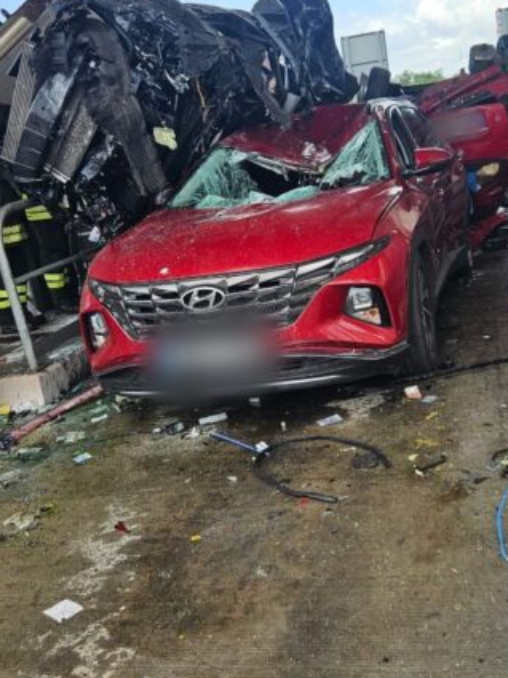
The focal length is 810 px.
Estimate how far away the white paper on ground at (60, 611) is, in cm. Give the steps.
Endpoints: (49, 619), (77, 602)
Real size ≈ 12.8 cm
Apparent size = √((77 - 49)² + (619 - 602)²) = 33 px
Distance = focal length · real size / apparent size = 810 · 12.8 / 33 = 314.2 cm
